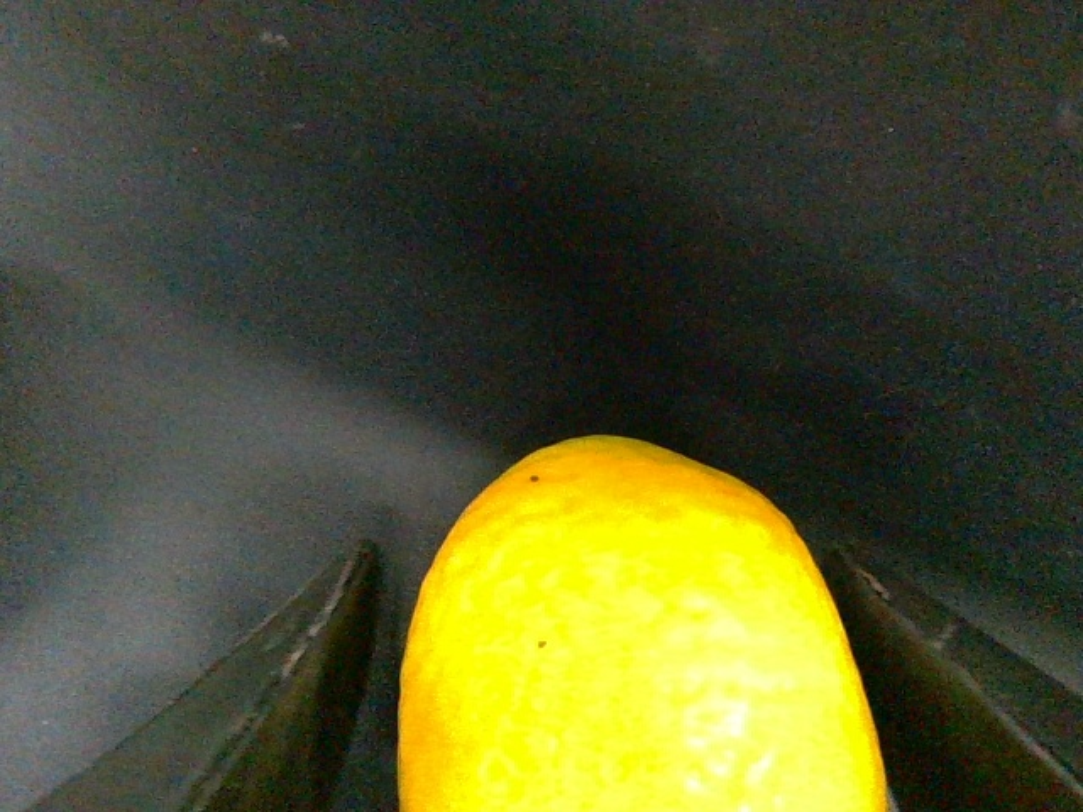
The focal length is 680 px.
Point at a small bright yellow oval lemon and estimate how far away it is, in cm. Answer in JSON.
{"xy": [626, 643], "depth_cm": 6.6}
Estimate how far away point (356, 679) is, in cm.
9.6
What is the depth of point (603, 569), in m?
0.069
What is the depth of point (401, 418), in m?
0.124
